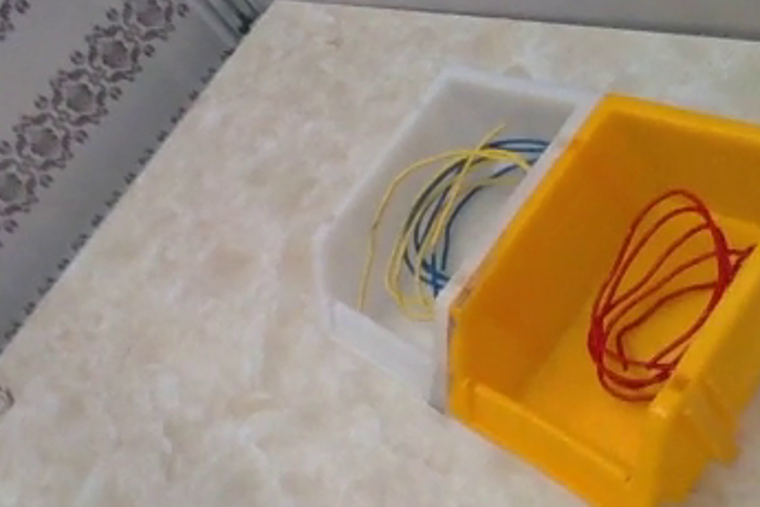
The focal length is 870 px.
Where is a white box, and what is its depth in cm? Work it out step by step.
Position in the image: (468, 104)
Opposite edges: (364, 355), (501, 76)
Apparent size = √((501 − 364)² + (355 − 76)²) = 311 px
True size ≈ 18.1 cm
Depth = focal length × true size ÷ apparent size = 870 × 18.1 ÷ 311 = 50.6 cm
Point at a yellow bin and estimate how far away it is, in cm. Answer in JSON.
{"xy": [525, 391], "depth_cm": 46.3}
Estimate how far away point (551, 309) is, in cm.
45.8
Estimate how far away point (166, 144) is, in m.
0.88
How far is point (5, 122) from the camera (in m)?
0.88
